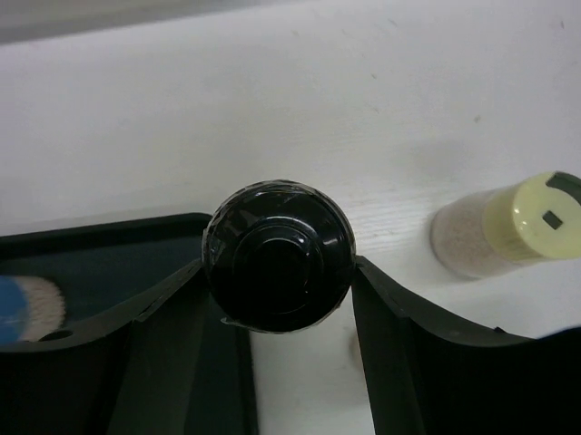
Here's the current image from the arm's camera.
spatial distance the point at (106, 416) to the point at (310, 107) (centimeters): 28.3
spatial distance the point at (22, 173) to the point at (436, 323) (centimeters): 36.4
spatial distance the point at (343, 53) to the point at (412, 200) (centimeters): 14.7
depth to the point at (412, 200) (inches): 11.5
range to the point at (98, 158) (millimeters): 312
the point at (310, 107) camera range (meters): 0.311
